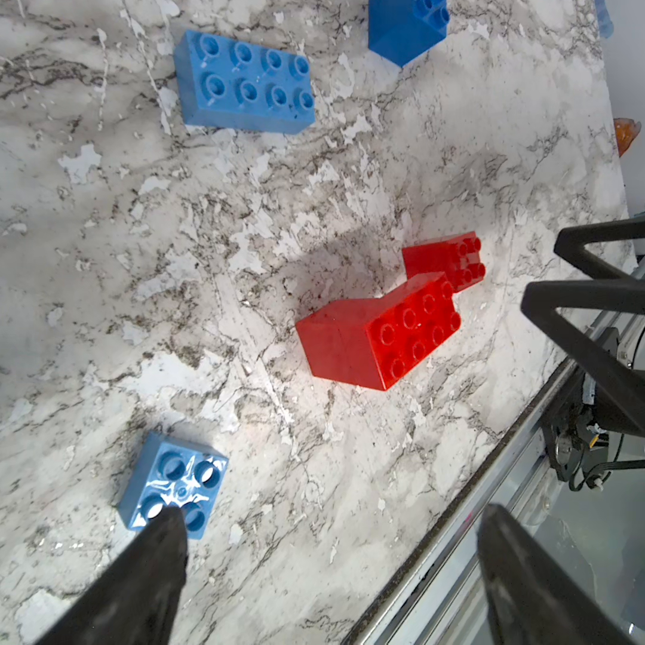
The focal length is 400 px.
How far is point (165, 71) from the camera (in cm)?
18.6
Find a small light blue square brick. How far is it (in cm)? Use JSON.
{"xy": [175, 484], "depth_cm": 16.8}
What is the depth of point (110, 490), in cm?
16.9
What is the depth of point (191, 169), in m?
0.193
